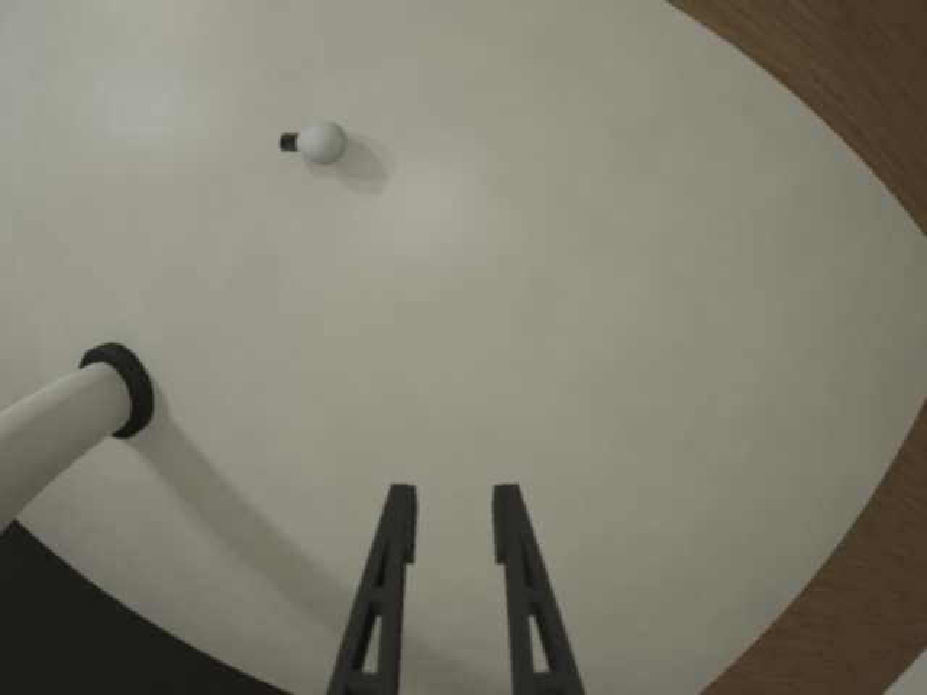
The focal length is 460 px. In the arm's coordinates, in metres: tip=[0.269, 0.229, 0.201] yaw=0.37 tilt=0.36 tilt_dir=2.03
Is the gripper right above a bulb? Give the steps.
Bulb: at (317, 142)
Spot straight below the gripper: (466, 306)
Offset right in the picture ~ -0.095 m
Offset up in the picture ~ 0.114 m
Picture right, in the arm's axes = (cos(yaw), sin(yaw)) = (cos(0.37), sin(0.37)) = (0.932, 0.362)
Picture up, in the arm's axes = (-sin(yaw), cos(yaw)) = (-0.362, 0.932)
Move = offset right * picture right + offset up * picture up = -0.095 * (0.932, 0.362) + 0.114 * (-0.362, 0.932) = (-0.130, 0.072) m
Goal = tip + move = (0.269, 0.229) + (-0.130, 0.072) = (0.139, 0.301) m
Distance to move = sqrt((-0.130)**2 + 0.072**2) = 0.149 m
Lined up (within 0.02 m)? 0.149 >= 0.02, so no
